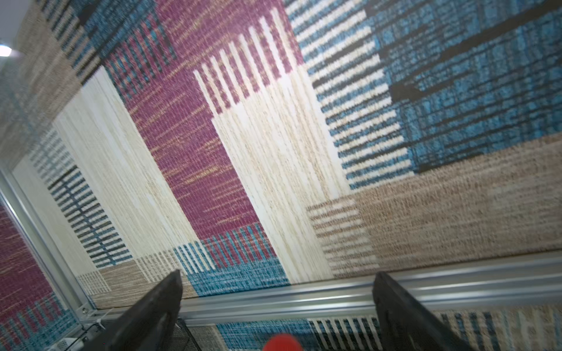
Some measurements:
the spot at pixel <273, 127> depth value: 25.1 cm
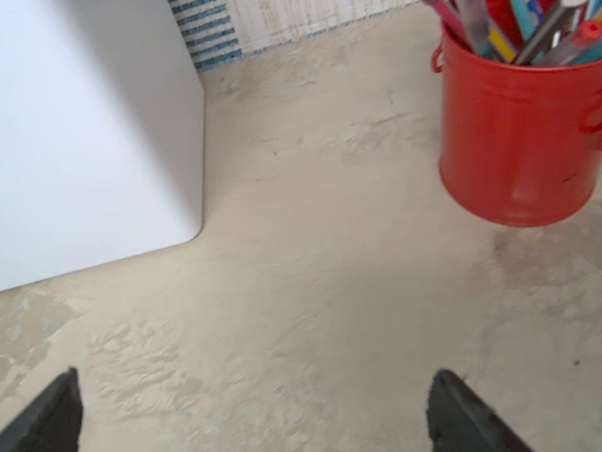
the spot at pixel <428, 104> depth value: 36.0 cm
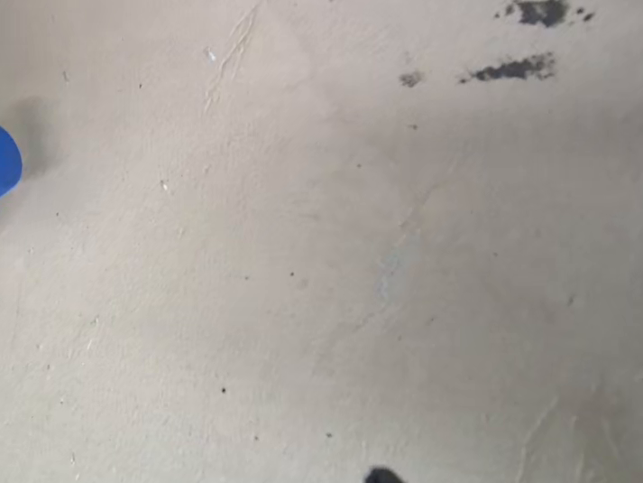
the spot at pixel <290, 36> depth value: 22.8 cm
